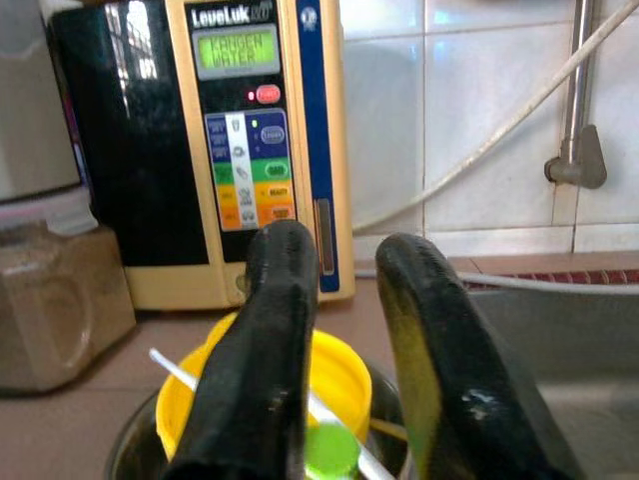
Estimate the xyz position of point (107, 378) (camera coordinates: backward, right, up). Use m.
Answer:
(-0.311, -0.168, -0.108)

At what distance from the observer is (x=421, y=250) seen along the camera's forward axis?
0.092 meters

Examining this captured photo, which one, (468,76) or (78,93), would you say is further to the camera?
(468,76)

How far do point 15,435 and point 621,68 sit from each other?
2.158 ft

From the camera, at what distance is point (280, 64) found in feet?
1.033

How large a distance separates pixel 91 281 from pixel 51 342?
1.98 inches

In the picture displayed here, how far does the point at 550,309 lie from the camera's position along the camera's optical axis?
437 mm

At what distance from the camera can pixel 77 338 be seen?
298mm

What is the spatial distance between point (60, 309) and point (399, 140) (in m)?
0.385

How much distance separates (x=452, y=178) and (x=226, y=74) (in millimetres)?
297

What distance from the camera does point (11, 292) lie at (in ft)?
0.863

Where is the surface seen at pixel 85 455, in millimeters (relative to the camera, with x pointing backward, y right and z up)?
(-240, -142, -129)

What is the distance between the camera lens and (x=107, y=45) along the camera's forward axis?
0.317 meters

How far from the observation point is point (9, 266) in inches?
10.35

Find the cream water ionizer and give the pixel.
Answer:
(254,149)

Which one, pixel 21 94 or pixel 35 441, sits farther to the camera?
pixel 21 94

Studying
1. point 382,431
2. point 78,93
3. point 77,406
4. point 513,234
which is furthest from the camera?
point 513,234

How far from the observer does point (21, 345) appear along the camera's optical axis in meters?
0.275
